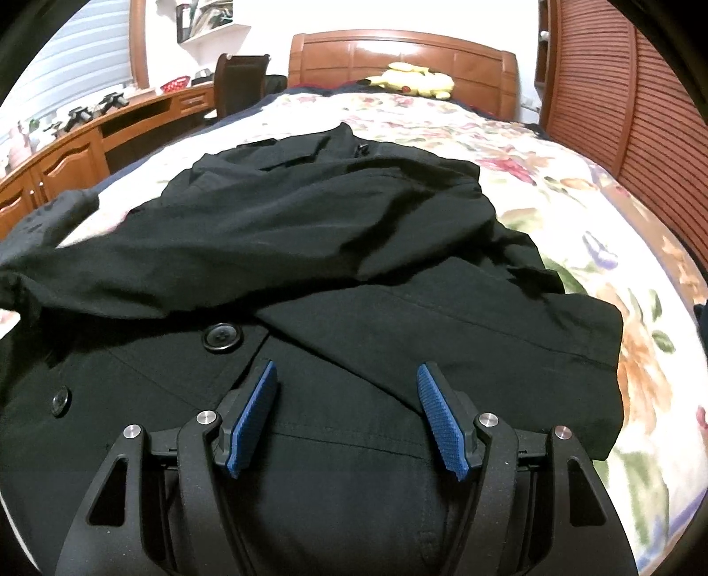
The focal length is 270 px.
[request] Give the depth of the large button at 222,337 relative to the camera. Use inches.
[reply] 5.4 in
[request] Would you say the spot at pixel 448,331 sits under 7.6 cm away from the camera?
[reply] no
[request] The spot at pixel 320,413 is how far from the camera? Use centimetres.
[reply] 10.7 cm
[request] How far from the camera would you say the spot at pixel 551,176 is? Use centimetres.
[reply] 41.5 cm
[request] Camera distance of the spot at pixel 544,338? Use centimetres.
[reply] 11.7 cm
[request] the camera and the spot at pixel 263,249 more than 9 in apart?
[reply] no
